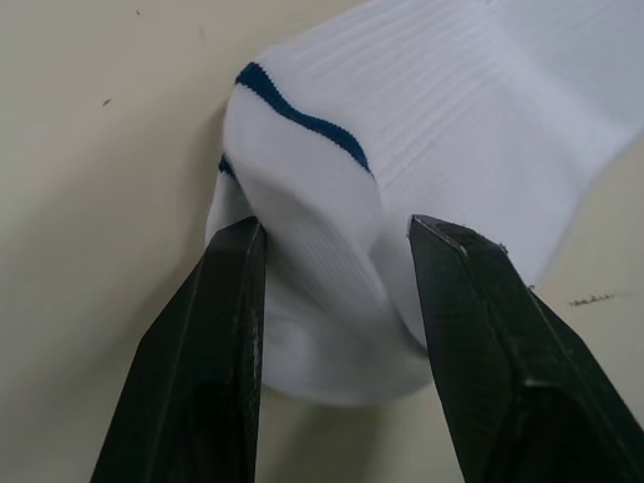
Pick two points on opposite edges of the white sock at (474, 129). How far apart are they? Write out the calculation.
Physical size ≈ 7.7 cm
Edge pixels: (361, 6), (565, 228)
Size in the image = √((565 - 361)² + (228 - 6)²) = 301 px
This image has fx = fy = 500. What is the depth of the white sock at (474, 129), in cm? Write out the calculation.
Depth = focal length × physical size / size in the image = 500 × 7.7 / 301 = 12.8 cm
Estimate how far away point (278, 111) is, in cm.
10.4
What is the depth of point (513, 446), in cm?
6.0
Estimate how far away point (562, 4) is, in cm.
15.0
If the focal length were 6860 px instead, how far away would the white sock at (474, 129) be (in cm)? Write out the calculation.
Depth = focal length × physical size / size in the image = 6860 × 7.7 / 301 = 175.5 cm
